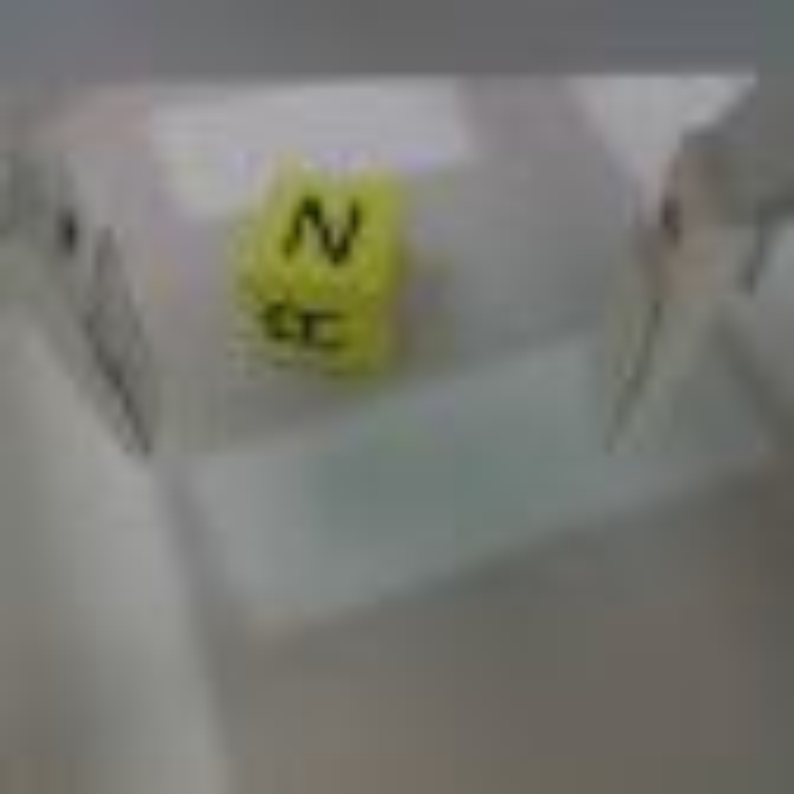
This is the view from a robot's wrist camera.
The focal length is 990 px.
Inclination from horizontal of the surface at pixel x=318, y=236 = 2°
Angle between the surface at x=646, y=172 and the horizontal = 0°
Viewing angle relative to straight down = 35°
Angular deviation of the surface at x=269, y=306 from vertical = 0°
